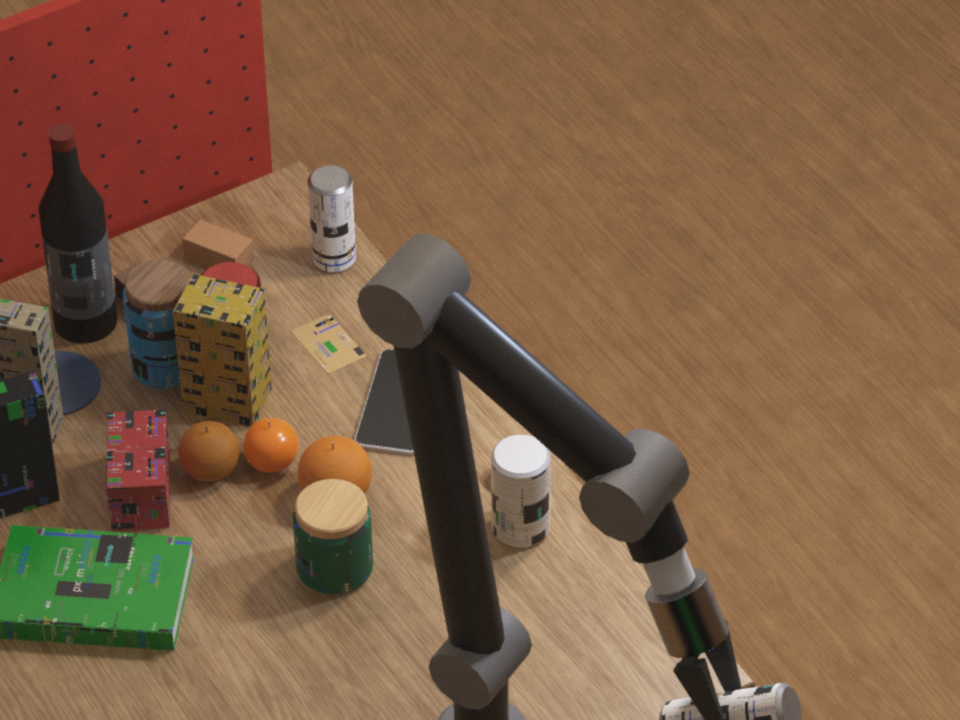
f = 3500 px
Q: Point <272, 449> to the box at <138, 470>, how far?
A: 0.16 m
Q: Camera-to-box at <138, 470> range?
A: 3.92 m
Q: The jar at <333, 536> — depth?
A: 3.81 m
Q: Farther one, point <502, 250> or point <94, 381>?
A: point <502, 250>
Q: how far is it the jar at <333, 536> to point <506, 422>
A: 0.34 m
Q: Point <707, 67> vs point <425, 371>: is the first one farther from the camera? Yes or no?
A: yes
